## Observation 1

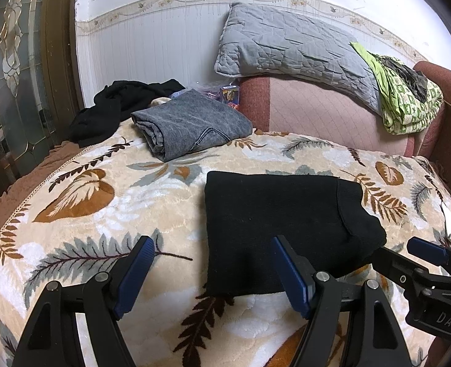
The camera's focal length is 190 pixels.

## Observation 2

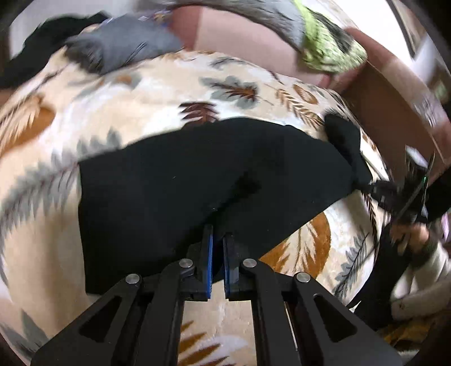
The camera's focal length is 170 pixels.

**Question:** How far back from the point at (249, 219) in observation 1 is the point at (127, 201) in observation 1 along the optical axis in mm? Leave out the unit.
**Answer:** 66

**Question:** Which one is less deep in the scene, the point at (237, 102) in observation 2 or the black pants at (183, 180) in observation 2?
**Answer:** black pants at (183, 180) in observation 2

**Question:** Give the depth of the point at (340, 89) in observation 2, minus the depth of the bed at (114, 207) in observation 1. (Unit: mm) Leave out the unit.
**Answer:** 466

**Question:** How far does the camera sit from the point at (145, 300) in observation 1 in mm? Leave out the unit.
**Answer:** 146

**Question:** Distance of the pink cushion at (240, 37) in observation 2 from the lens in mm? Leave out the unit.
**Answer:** 430

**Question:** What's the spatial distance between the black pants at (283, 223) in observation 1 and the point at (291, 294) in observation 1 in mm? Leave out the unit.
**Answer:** 121

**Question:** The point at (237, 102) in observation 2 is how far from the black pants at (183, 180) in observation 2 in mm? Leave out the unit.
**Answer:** 216

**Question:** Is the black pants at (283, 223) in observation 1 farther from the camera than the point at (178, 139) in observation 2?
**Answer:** Yes

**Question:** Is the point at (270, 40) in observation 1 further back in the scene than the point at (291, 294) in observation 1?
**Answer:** Yes

